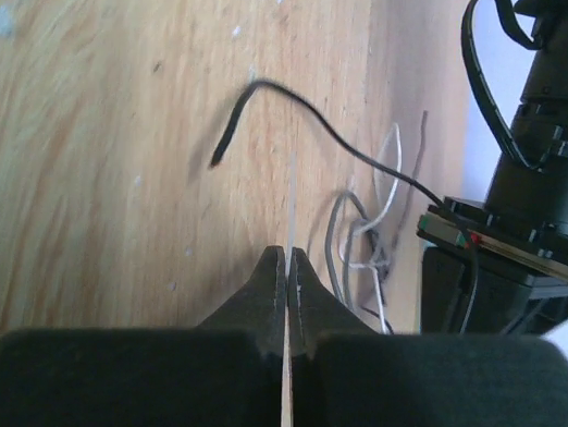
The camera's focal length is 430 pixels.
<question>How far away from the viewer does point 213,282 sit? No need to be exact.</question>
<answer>6 inches or so.</answer>
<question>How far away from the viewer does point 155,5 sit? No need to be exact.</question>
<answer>4 inches or so.</answer>
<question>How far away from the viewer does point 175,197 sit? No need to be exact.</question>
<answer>5 inches or so.</answer>
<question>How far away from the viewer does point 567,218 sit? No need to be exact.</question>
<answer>7 inches or so.</answer>
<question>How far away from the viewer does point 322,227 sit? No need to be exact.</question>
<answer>8 inches or so.</answer>
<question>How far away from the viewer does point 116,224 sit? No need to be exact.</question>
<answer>4 inches or so.</answer>
